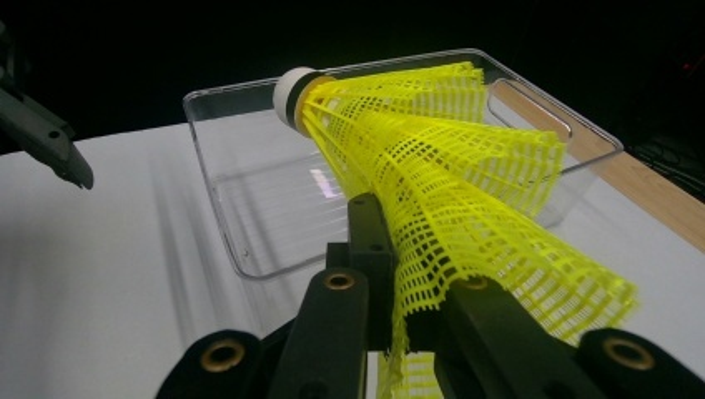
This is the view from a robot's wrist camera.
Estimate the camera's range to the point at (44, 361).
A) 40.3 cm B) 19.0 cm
B)

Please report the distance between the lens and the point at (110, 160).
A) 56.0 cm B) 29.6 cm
B)

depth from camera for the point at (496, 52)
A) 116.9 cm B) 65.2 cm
A)

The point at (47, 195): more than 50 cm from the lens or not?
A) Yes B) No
B)

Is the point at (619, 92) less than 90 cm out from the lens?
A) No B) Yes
A)

